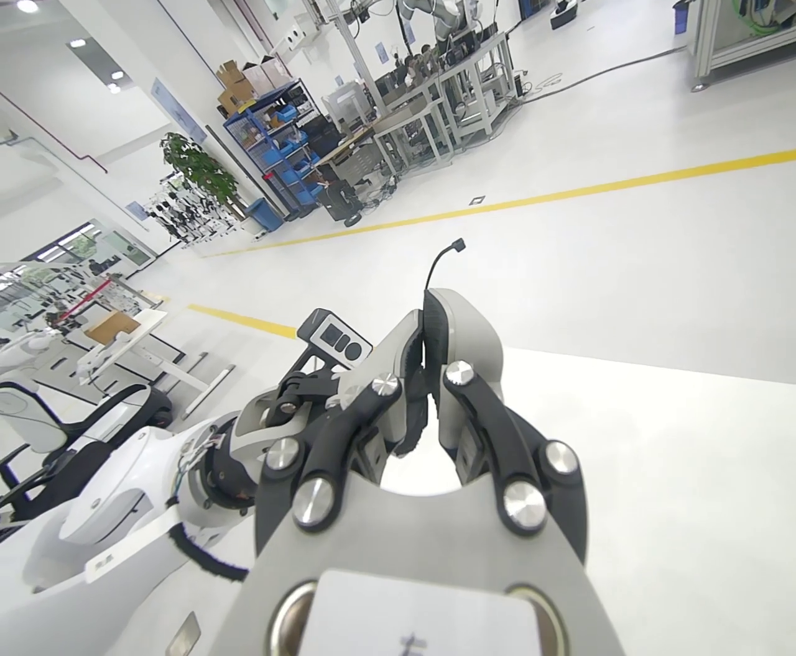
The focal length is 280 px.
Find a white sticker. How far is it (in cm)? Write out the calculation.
Location: (360, 614)
Edges: (310, 613), (533, 613)
Size in pixels = 533 - 310 = 223 px
Actual size ≈ 3.4 cm
Distance from the camera = focal length × actual size / size in pixels = 280 × 3.4 / 223 = 4.3 cm
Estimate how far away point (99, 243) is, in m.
5.234
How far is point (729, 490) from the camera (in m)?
0.273
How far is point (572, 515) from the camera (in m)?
0.059
